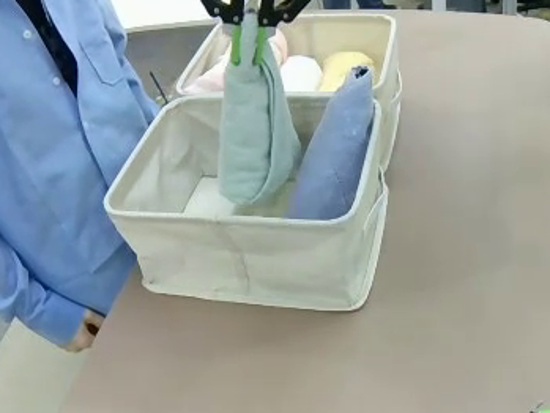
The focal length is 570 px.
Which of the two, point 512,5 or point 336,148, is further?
point 512,5

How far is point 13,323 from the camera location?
73.97 inches

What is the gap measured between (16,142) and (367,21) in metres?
0.536

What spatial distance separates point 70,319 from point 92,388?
30.1cm

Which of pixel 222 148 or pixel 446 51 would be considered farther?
pixel 446 51

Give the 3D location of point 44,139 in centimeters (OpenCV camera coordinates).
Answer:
(-32.1, -9.9, 75.2)

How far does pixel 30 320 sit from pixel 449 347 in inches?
25.06

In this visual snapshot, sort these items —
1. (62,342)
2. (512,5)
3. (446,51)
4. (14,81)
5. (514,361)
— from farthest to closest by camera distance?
1. (512,5)
2. (446,51)
3. (62,342)
4. (14,81)
5. (514,361)

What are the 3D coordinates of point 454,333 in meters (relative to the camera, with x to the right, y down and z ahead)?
(0.191, 0.133, 0.574)

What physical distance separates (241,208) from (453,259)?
28.2 cm

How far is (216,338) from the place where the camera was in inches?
24.43

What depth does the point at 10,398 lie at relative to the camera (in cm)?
164.4

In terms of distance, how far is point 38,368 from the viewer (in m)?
1.717

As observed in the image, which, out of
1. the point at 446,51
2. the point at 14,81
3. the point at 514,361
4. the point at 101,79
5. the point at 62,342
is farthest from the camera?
the point at 446,51

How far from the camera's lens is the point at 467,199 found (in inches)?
28.17

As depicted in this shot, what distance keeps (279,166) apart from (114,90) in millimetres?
356

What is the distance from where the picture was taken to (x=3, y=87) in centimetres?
68.3

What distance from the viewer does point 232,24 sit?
0.515 m

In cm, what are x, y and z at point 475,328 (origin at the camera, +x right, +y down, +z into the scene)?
(21.4, 12.8, 57.4)

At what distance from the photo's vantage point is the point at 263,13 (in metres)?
0.499

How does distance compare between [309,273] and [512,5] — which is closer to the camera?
[309,273]

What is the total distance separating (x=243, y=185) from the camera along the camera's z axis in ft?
1.975

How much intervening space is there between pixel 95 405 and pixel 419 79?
0.718m
